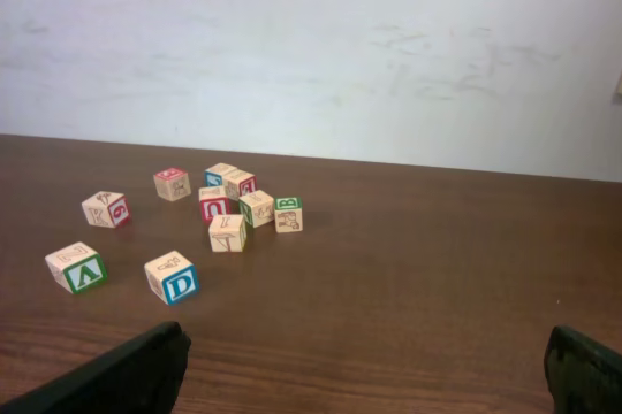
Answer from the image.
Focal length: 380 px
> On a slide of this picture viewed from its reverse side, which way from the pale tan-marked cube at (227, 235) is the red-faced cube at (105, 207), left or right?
right
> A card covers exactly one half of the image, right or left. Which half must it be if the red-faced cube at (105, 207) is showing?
right
